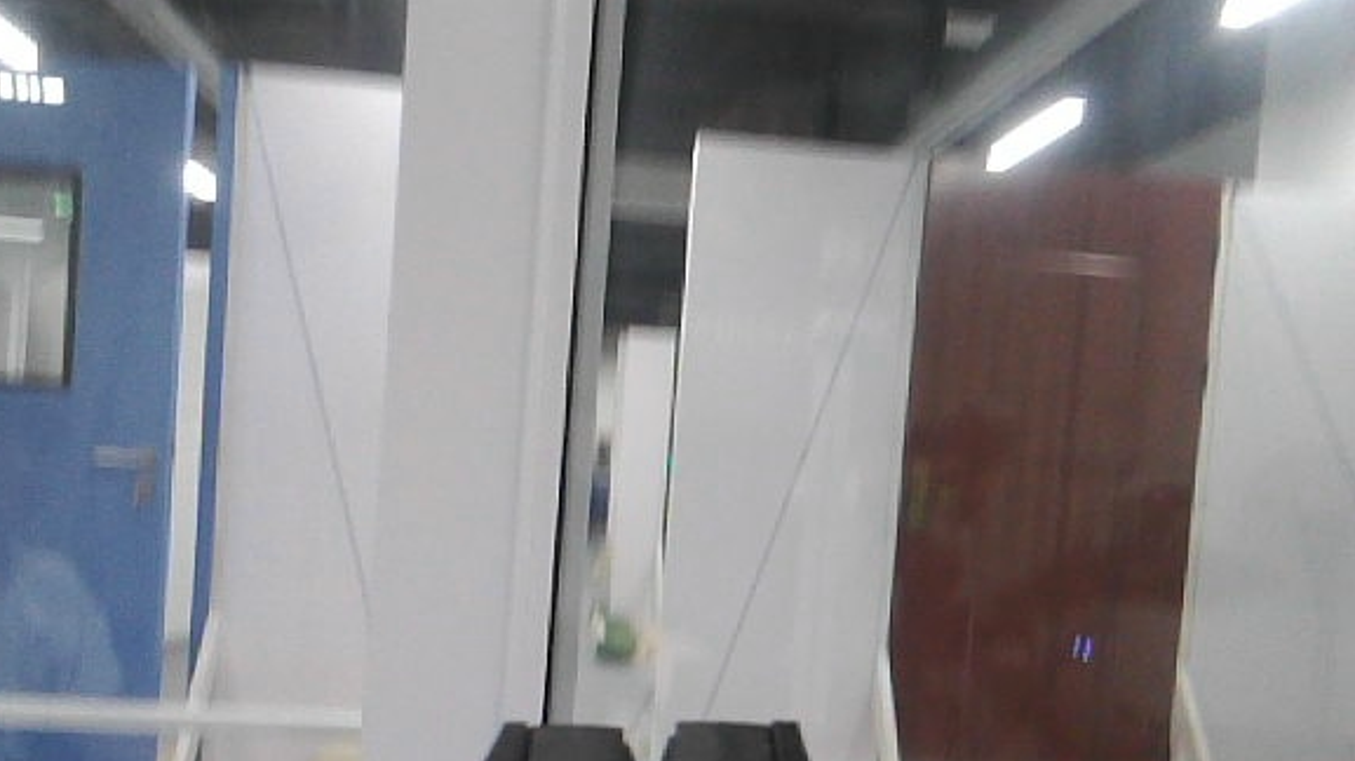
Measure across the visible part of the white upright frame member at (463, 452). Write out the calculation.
True size ≈ 6.8 cm
Edge pixels: (381, 447), (561, 459)
Size in the image = √((561 - 381)² + (459 - 447)²) = 180 px
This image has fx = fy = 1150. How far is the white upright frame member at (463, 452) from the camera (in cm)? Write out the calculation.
Depth = focal length · true size / size in the image = 1150 · 6.8 / 180 = 43.4 cm
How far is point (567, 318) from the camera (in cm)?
43.7
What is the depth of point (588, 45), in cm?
43.7
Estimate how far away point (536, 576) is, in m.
0.441
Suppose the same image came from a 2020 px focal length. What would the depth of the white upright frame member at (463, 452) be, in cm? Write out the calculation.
Depth = focal length · true size / size in the image = 2020 · 6.8 / 180 = 76.3 cm
